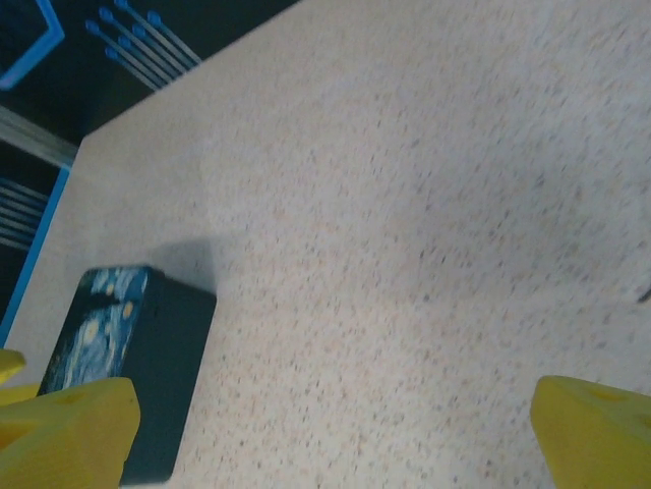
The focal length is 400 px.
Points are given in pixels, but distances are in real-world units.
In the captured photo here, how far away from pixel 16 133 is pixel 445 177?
852 millimetres

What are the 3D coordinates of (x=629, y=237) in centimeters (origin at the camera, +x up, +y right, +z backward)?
(0.6, 16.3, -21.3)

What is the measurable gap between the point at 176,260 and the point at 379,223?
0.256 metres

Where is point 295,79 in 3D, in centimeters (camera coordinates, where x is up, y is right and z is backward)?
(19.0, -3.6, -44.8)

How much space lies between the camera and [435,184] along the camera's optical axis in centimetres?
29.4

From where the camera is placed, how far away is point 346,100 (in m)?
0.386

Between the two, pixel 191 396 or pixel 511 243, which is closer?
pixel 511 243

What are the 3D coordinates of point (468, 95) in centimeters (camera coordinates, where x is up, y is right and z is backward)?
(11.9, 11.0, -30.7)

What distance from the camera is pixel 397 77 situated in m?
0.358

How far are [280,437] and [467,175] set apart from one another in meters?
0.232

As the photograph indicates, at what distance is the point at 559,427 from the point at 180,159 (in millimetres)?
536

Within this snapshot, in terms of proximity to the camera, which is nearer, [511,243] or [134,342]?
[511,243]

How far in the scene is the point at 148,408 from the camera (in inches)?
12.59

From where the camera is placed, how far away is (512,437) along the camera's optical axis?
8.26 inches

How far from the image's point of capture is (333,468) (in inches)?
10.18

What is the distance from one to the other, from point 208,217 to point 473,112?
0.292 metres

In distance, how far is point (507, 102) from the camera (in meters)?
0.286

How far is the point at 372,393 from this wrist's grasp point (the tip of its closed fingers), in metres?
0.182

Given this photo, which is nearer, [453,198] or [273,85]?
[453,198]

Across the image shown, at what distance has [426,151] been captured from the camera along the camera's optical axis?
1.017 feet

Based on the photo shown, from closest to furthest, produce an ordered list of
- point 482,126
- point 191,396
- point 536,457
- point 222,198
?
1. point 536,457
2. point 482,126
3. point 191,396
4. point 222,198

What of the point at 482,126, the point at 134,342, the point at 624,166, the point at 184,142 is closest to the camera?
the point at 624,166

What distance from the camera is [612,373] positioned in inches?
7.71

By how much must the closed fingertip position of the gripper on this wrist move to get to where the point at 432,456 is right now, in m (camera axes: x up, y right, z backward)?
(-0.085, 0.060, -0.135)

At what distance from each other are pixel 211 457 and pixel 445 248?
0.247 meters

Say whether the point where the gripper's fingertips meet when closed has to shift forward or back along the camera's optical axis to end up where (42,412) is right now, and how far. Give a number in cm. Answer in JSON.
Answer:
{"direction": "back", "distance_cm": 1.9}

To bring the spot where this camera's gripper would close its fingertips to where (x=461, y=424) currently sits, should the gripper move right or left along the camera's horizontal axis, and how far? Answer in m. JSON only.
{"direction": "right", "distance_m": 0.075}
